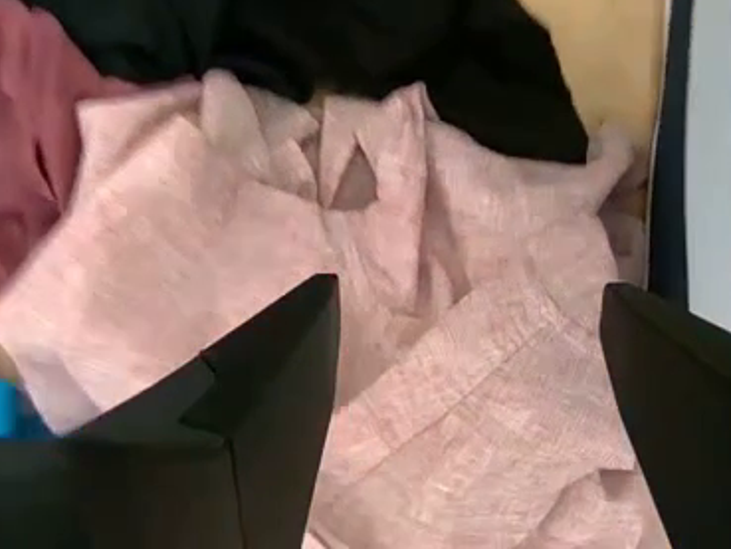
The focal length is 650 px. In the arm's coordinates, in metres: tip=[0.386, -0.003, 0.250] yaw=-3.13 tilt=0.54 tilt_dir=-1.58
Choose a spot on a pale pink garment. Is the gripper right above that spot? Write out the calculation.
Pale pink garment: pixel (242, 195)
Spot straight below the gripper: (435, 313)
Gap right in the image ≈ -0.088 m
Gap up in the image ≈ 0.054 m
Image right, in the arm's axes = (cos(yaw), sin(yaw)) = (cos(-3.13), sin(-3.13)) = (-1.000, -0.012)
Image up, in the arm's axes = (-sin(yaw), cos(yaw)) = (0.012, -1.000)
Move = gap right · image right + gap up · image up = -0.088 · (-1.000, -0.012) + 0.054 · (0.012, -1.000) = (0.089, -0.053) m
Goal = tip + move = (0.386, -0.003) + (0.089, -0.053) = (0.475, -0.056) m
Distance to move = √(0.089² + (-0.053)²) = 0.104 m
Lined up (within 0.02 m)? 0.104 ≥ 0.02, so no
